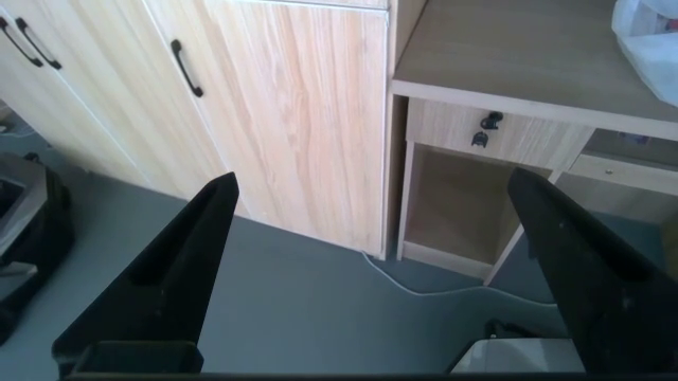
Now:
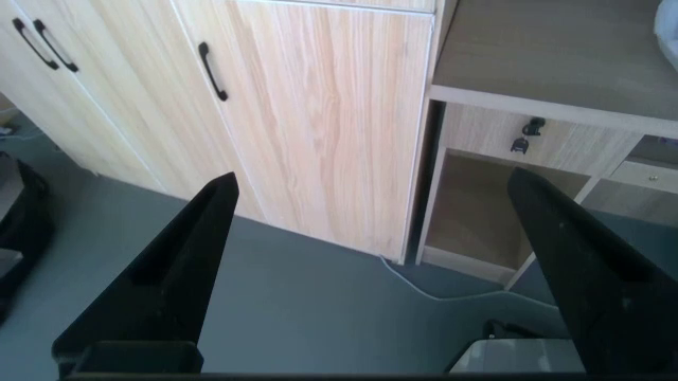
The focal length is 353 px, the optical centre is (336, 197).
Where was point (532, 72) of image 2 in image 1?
[491, 67]
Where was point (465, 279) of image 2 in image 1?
[446, 275]
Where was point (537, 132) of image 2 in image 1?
[495, 126]
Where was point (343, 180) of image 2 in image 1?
[319, 175]
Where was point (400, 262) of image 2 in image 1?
[382, 258]
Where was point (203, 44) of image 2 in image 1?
[176, 41]
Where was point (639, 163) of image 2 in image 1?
[594, 156]
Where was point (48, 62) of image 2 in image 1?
[32, 60]
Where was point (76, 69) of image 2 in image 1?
[59, 66]
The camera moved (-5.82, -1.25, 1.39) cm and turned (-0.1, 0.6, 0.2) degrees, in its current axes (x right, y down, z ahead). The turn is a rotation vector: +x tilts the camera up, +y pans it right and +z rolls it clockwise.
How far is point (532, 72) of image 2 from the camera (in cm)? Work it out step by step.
Same point in image 1: (491, 67)
Lens distortion: small
Corrected for the turn = (491, 67) rotated by (0.1, -0.6, -0.2) degrees = (486, 66)
Parallax in x = 486 − 532 = -46 px
Pixels from centre = 486 − 336 = 150 px
Depth = (focal length × move right − pixels from centre × move ahead) ÷ parallax = (353 × (-5.82) − 150 × 1.39) ÷ (-46) = (-2054.46 − 208.5) ÷ (-46) = -2262.96 ÷ (-46) = 49.2 cm
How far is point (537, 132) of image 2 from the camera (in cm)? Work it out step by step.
Same point in image 1: (495, 126)
Lens distortion: small
Corrected for the turn = (495, 126) rotated by (0.1, -0.6, -0.2) degrees = (490, 125)
Parallax in x = 490 − 537 = -47 px
Pixels from centre = 490 − 336 = 154 px
Depth = (focal length × move right − pixels from centre × move ahead) ÷ parallax = (353 × (-5.82) − 154 × 1.39) ÷ (-47) = (-2054.46 − 214.06) ÷ (-47) = -2268.52 ÷ (-47) = 48.3 cm
